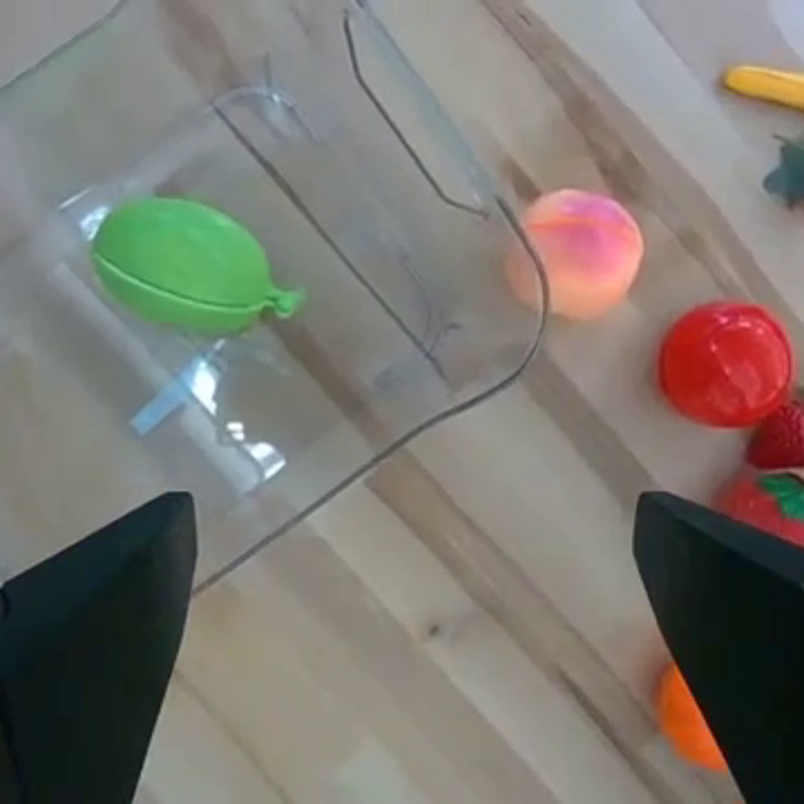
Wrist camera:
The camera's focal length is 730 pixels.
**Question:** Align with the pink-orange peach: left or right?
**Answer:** right

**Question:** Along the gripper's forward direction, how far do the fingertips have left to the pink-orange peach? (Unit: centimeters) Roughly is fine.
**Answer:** around 19 centimetres

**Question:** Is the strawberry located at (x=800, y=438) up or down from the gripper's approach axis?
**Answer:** down

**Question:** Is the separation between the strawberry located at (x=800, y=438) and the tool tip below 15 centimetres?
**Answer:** no

